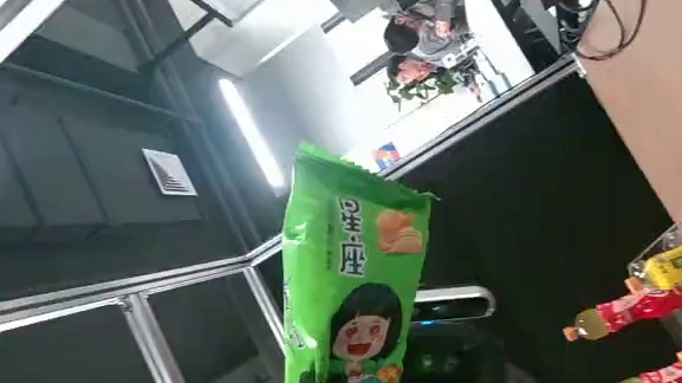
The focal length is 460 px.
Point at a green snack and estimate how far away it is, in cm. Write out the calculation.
Pixel: (356, 225)
Endpoints: (285, 286), (413, 301)
Size in pixels = √((413 - 285)² + (301 - 286)²) = 129 px
Real size ≈ 4.2 cm
Depth = focal length · real size / size in pixels = 460 · 4.2 / 129 = 15.0 cm
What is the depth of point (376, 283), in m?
0.146
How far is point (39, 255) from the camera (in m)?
2.719
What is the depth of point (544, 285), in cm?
123.7
